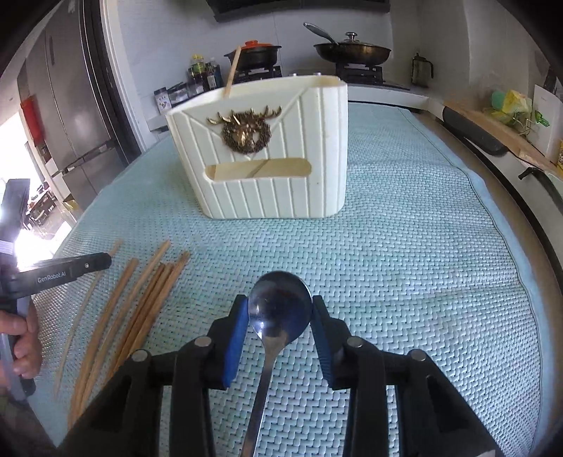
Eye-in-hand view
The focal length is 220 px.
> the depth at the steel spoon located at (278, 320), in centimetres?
10.1 centimetres.
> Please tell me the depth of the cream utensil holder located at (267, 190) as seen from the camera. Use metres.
0.193 metres.
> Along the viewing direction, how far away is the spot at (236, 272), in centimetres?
18.1 centimetres.
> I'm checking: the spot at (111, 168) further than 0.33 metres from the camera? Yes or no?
Yes.
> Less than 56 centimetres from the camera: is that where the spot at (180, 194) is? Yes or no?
Yes.
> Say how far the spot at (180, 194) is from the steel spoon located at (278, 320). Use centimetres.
25.9 centimetres.
